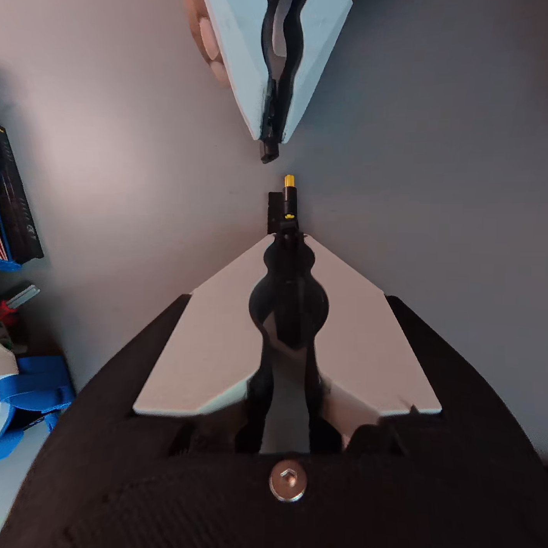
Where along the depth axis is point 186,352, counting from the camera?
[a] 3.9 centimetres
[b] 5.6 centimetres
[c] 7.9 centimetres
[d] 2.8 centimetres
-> [c]
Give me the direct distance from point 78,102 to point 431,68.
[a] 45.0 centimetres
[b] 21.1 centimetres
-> [b]
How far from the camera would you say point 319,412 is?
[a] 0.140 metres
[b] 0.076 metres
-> [b]
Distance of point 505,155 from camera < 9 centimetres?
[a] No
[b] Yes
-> [a]
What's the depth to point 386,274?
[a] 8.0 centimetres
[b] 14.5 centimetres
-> [b]
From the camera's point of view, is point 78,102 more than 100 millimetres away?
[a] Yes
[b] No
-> [a]
